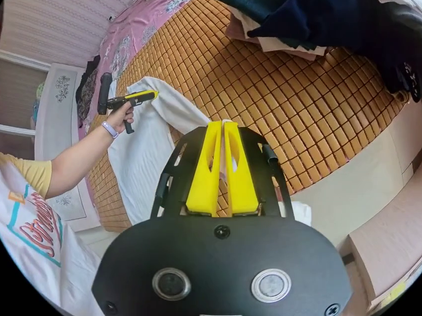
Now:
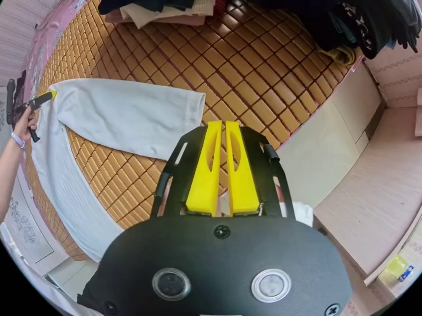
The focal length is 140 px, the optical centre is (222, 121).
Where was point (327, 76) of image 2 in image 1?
[389, 110]
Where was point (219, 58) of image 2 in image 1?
[324, 88]
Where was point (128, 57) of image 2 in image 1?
[250, 71]
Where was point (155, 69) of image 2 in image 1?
[275, 87]
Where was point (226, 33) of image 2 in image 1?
[328, 69]
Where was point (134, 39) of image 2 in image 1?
[254, 57]
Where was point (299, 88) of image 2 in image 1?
[371, 117]
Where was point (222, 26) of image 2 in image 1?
[325, 62]
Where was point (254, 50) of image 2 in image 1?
[346, 85]
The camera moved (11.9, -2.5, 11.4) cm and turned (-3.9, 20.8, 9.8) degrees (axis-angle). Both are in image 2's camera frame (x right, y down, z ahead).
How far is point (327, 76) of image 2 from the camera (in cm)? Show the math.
In image 1: (389, 110)
Lens distortion: too large to triangulate
Depth ≈ 21.6 cm
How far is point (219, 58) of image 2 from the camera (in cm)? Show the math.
In image 1: (324, 88)
Lens distortion: too large to triangulate
Depth ≈ 22.9 cm
